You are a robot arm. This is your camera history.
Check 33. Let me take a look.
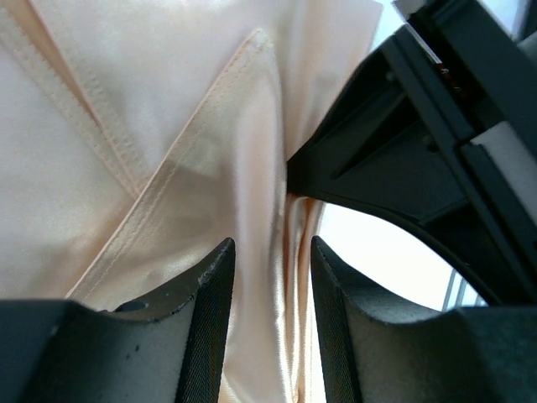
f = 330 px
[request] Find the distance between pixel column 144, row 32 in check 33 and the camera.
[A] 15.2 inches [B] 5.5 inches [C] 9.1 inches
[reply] B
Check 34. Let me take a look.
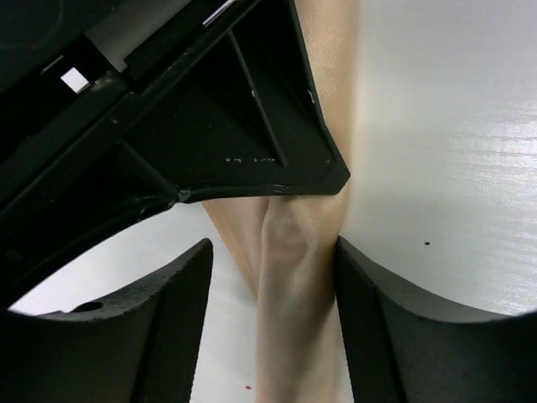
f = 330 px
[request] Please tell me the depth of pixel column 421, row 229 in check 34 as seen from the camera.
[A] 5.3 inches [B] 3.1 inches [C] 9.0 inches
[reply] A
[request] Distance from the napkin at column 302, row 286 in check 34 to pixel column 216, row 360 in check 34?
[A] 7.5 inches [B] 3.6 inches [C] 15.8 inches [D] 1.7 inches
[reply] B
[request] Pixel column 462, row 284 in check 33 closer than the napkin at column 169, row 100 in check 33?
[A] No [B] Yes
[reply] A
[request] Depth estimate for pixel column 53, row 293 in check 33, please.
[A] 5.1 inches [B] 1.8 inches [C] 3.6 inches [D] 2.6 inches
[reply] A
